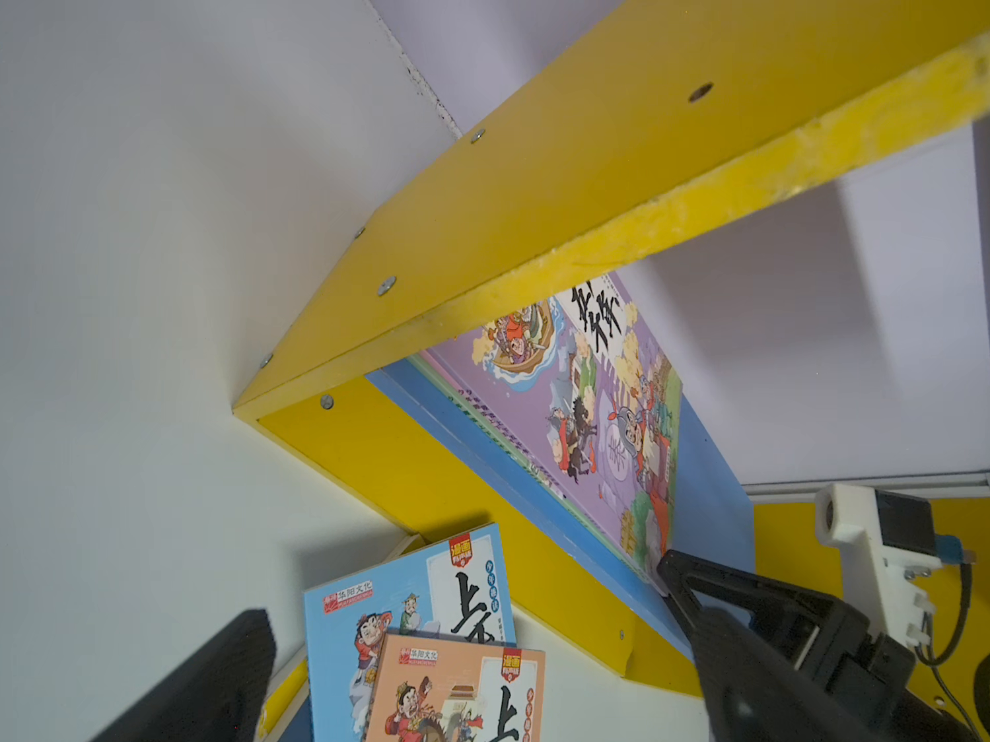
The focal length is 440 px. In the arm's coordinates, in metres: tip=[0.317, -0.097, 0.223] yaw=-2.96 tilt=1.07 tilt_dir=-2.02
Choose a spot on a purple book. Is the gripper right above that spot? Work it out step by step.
Purple book: at (598, 410)
Where the gripper would land: (185, 575)
Error right in the image ≈ 0.166 m
Error up in the image ≈ 0.086 m
Image right, in the arm's axes = (cos(yaw), sin(yaw)) = (cos(-2.96), sin(-2.96)) = (-0.984, -0.181)
Image up, in the arm's axes = (-sin(yaw), cos(yaw)) = (0.181, -0.984)
Move = error right × image right + error up × image up = 0.166 × (-0.984, -0.181) + 0.086 × (0.181, -0.984) = (-0.148, -0.115) m
Target = tip + move = (0.317, -0.097) + (-0.148, -0.115) = (0.169, -0.212) m
Length of the move = √((-0.148)² + (-0.115)²) = 0.187 m
Lined up (within 0.02 m)? 0.187 ≥ 0.02, so no
